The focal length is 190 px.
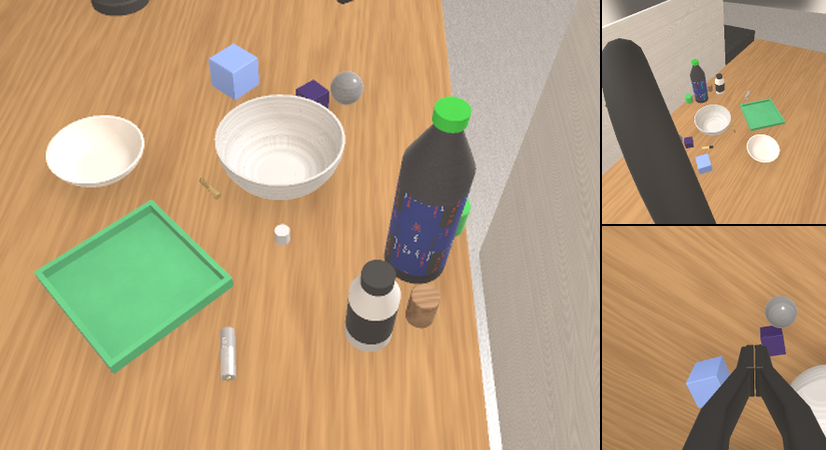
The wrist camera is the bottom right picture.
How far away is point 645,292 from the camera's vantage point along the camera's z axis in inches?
11.44

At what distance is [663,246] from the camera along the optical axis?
0.25 m

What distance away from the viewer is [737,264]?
9.40 inches

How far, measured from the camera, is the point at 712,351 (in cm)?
32.0

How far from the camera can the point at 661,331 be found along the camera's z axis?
1.047 feet

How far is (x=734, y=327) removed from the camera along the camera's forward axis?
0.29m

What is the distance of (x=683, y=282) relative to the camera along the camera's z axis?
10.61 inches

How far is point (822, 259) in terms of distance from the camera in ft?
0.69
